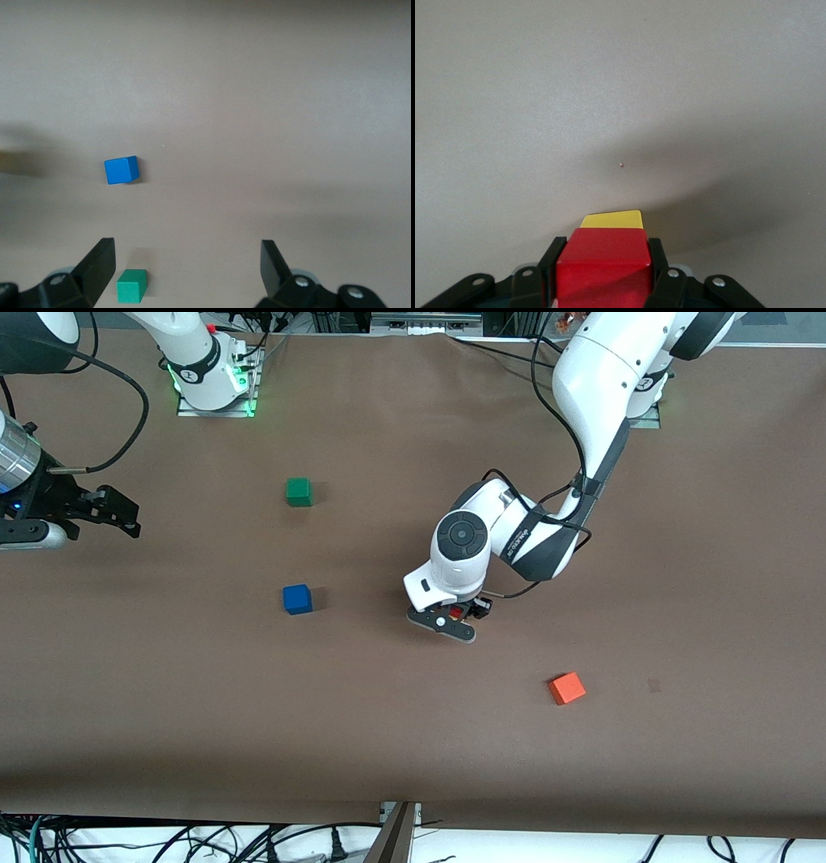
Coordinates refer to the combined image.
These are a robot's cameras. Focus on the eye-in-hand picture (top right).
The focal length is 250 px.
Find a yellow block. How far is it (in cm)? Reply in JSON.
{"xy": [612, 219], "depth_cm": 20.3}
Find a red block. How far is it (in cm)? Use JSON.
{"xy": [601, 266], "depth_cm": 12.0}
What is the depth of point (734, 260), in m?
0.22
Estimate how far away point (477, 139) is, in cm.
21.7
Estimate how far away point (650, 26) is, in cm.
20.1
